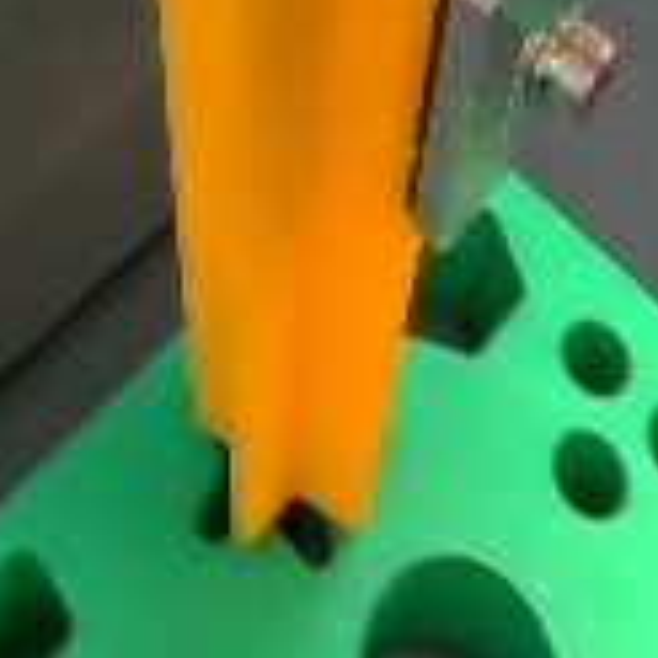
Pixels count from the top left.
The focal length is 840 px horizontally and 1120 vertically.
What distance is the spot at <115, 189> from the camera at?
32.4 cm
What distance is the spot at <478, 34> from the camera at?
11.7 cm
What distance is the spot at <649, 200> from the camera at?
37.1 cm
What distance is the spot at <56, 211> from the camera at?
30.9 cm
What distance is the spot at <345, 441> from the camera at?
19.7 cm
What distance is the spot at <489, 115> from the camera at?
12.6 cm
